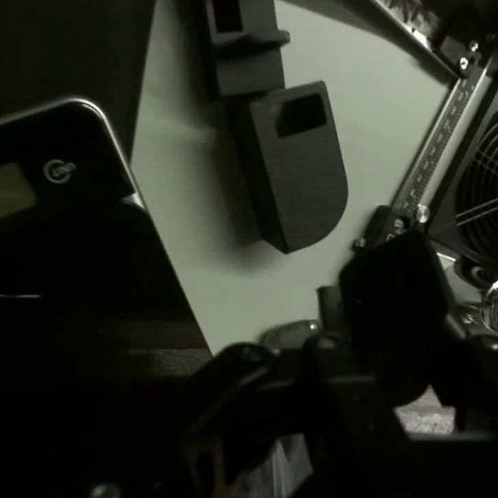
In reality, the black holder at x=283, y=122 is 5.4 cm wide.
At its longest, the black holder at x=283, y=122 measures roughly 8.0 cm.
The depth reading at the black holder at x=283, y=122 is 25.9 cm.
